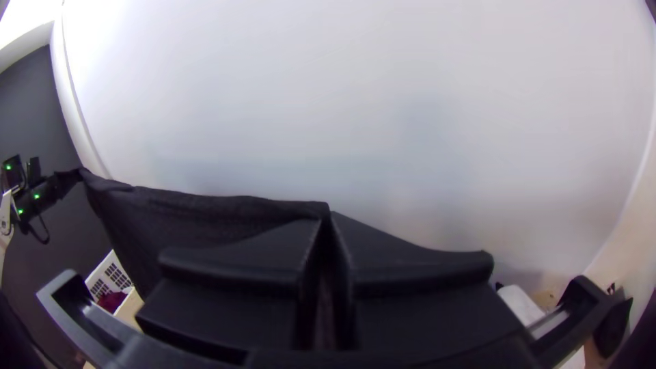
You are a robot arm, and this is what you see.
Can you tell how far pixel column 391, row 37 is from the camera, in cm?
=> That's 25.8 cm.
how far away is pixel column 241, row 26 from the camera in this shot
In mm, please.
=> Depth: 294 mm.
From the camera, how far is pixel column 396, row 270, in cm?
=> 3.8 cm from the camera.
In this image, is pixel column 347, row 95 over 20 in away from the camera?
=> no
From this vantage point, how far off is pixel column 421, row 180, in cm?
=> About 34.9 cm.
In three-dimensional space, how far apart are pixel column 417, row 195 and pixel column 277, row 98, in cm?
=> Around 27.2 cm, point to point.
